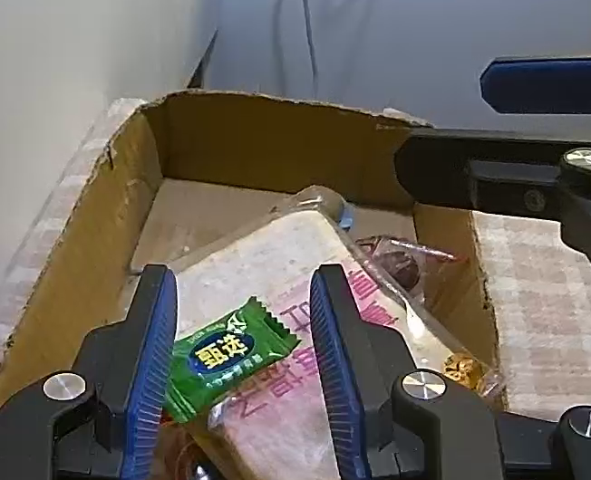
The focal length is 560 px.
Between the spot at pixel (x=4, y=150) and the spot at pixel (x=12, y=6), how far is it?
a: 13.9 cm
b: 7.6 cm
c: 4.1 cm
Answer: b
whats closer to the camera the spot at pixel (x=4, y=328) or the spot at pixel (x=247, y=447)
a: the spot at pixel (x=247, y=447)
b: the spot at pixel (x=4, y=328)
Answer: a
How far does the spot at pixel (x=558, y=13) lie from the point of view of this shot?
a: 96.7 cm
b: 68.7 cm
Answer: b
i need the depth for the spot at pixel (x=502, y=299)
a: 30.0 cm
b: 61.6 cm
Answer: a
